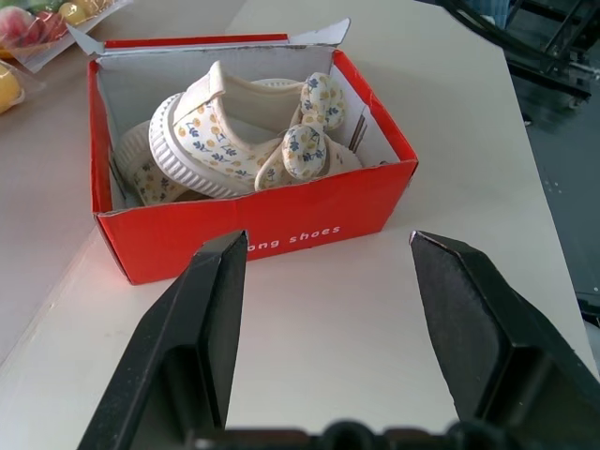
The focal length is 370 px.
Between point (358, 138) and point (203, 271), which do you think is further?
point (358, 138)

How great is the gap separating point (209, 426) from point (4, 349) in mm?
212

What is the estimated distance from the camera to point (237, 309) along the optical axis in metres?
0.083

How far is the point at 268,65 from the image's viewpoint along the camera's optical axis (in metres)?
0.305

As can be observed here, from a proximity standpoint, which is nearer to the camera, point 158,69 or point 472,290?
point 472,290

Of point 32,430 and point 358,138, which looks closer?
point 32,430

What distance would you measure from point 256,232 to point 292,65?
0.529 feet

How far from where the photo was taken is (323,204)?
0.236 meters

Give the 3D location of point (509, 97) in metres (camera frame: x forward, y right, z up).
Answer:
(0.434, 0.250, 0.154)

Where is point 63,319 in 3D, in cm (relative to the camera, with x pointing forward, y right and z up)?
(22.5, -14.5, -5.7)

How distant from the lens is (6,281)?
23.3 cm

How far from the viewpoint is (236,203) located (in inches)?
8.41

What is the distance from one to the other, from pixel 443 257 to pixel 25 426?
0.740 ft

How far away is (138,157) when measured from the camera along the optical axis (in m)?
0.264

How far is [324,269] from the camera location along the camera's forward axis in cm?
25.8

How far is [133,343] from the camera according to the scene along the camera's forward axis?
62 millimetres

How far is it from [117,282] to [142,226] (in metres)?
0.064
